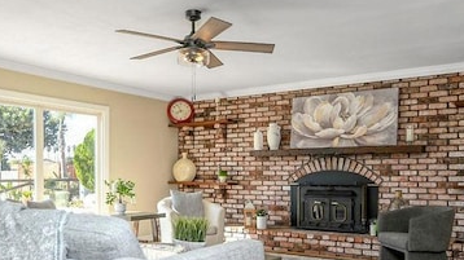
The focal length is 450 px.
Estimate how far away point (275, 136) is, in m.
6.105
